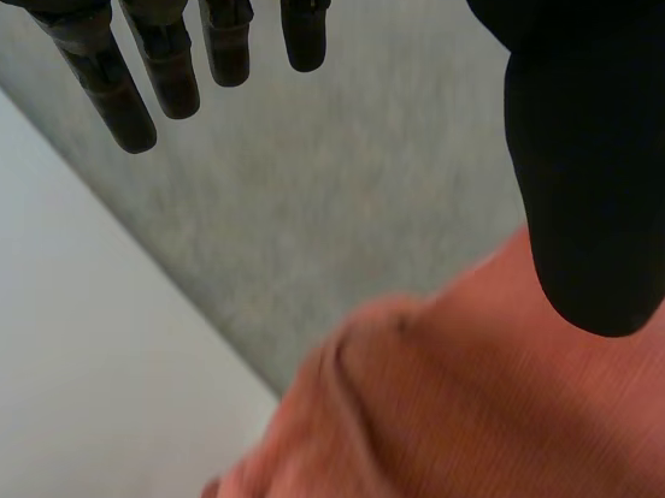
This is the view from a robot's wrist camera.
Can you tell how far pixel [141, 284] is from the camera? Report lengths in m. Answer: 0.56
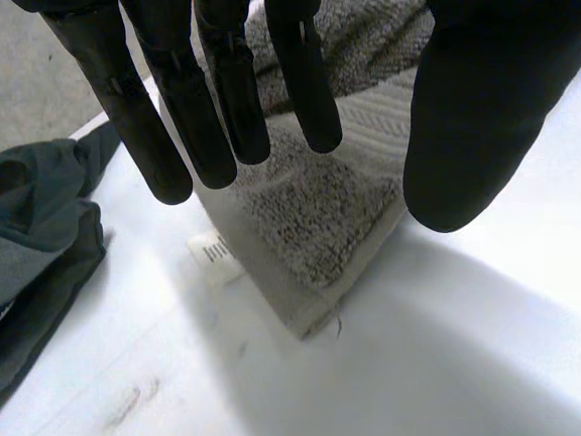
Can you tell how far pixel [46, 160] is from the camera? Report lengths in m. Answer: 0.31
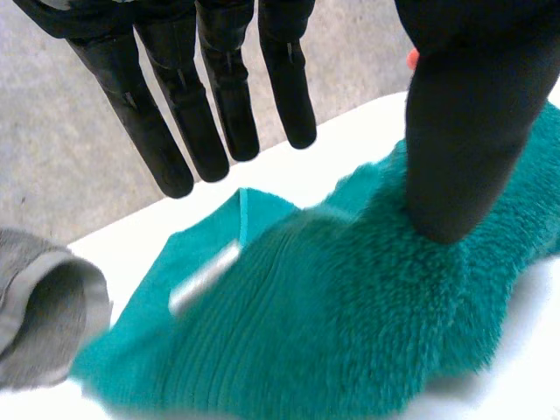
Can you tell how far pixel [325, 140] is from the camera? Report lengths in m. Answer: 0.65
